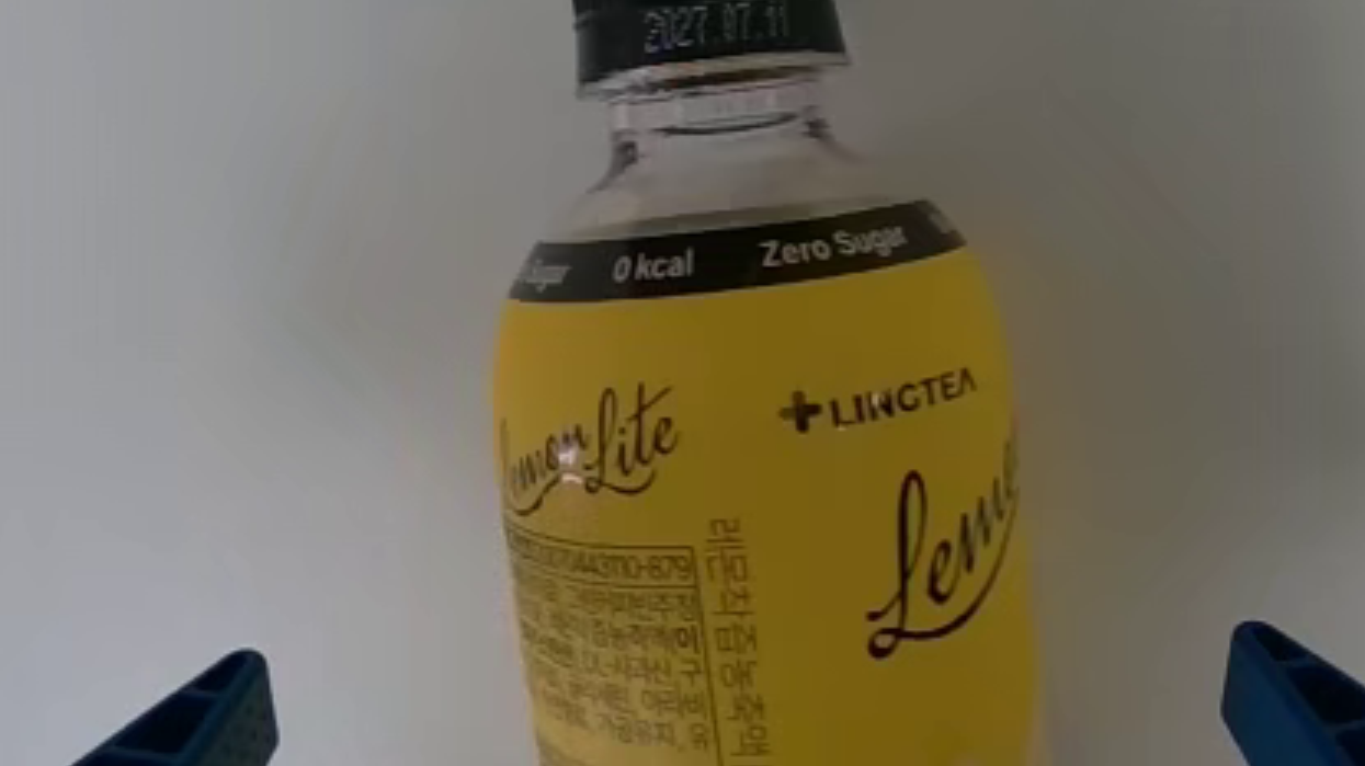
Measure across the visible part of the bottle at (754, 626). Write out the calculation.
True size: about 5.9 cm
Endpoints: (521, 649), (1028, 599)
Size in the image = sqrt((1028 - 521)^2 + (649 - 599)^2) = 509 px
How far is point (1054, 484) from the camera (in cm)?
18.3
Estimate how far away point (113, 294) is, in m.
0.226
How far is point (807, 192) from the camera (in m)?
0.141
